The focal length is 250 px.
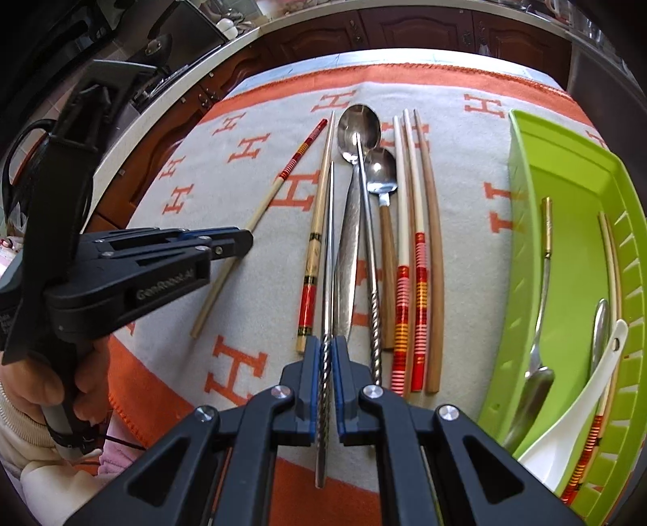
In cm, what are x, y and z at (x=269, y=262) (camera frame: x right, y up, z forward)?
(-3.9, 1.2, 17.2)

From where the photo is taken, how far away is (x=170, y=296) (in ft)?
0.30

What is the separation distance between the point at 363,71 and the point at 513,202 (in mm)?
289

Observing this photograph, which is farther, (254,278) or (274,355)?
(254,278)

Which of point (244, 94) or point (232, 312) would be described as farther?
point (244, 94)

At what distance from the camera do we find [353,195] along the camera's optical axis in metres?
0.17

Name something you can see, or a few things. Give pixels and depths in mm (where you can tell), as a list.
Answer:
- wooden handle (388, 270): 133 mm
- twisted handle (329, 251): 149 mm
- white ceramic spoon (582, 397)
- large steel spoon (357, 126): 179 mm

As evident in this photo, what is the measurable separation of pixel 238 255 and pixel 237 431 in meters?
0.13

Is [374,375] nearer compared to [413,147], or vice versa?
[374,375]

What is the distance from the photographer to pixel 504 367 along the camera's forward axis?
87 millimetres

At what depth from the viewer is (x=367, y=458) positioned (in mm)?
104

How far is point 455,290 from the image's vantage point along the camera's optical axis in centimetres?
12.5

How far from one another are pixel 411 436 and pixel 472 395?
69mm

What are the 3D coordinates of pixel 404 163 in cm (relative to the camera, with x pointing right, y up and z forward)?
(5.8, 8.4, 15.8)

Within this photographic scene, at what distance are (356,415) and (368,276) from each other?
8.3 centimetres

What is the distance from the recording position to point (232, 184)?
227 millimetres

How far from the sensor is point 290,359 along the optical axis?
140mm

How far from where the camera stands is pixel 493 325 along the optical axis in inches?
4.35
